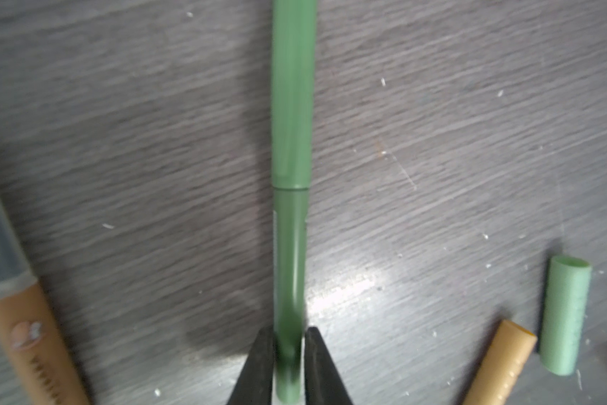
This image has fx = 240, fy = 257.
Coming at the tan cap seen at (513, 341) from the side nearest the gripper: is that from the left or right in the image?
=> left
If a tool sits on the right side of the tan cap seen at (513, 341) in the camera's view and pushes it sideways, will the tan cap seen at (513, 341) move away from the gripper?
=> no
